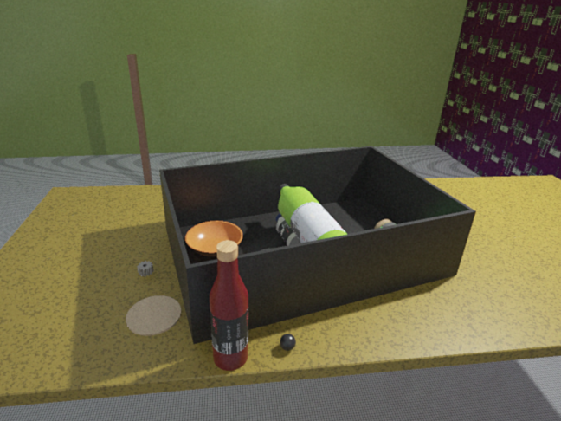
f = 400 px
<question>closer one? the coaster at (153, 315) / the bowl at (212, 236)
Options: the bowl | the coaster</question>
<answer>the coaster</answer>
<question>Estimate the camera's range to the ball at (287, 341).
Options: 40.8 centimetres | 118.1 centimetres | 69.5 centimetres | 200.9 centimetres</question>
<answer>69.5 centimetres</answer>
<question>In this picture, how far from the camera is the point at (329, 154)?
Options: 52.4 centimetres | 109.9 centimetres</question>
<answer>109.9 centimetres</answer>
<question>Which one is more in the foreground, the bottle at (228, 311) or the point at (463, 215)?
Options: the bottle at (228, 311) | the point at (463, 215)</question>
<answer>the bottle at (228, 311)</answer>
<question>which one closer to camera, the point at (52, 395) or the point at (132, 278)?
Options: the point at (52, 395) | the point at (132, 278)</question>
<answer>the point at (52, 395)</answer>
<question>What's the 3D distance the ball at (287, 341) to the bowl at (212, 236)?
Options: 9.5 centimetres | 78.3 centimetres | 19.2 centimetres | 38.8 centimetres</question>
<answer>38.8 centimetres</answer>
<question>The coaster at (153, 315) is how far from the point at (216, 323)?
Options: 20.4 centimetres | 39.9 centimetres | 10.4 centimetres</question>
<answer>20.4 centimetres</answer>
